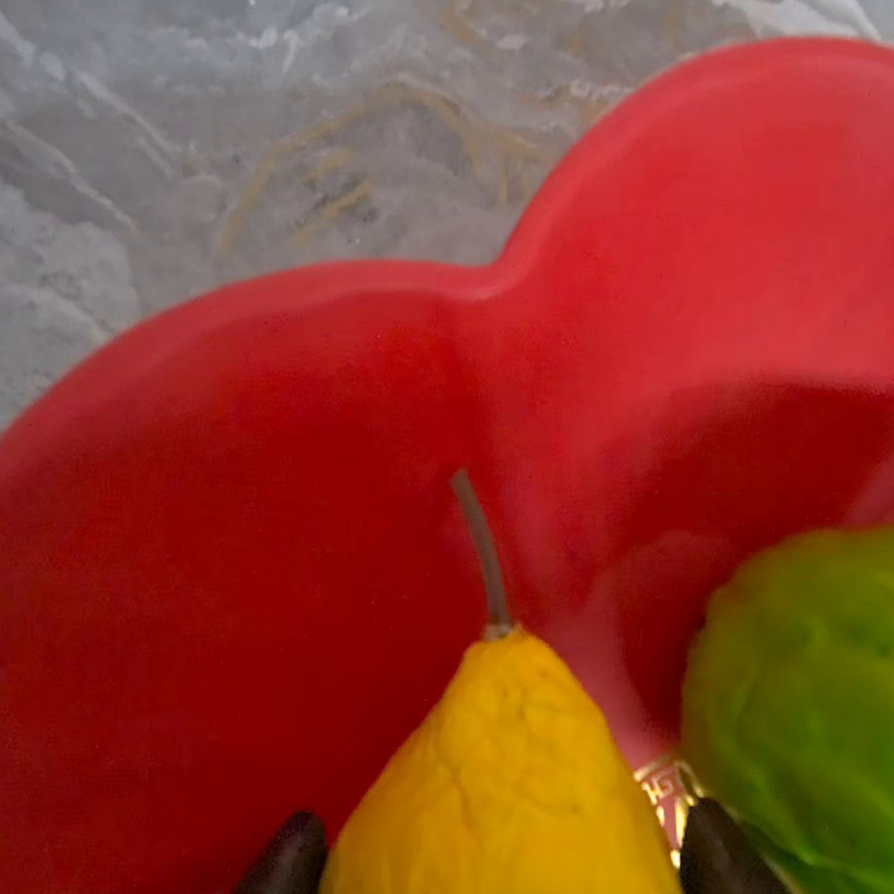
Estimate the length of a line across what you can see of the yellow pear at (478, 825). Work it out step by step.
Real size ≈ 4.0 cm
Edges: (344, 825), (660, 825)
Size in pixels = 660 − 344 = 316 px
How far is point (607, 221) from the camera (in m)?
0.076
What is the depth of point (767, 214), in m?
0.086
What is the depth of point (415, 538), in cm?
9.6
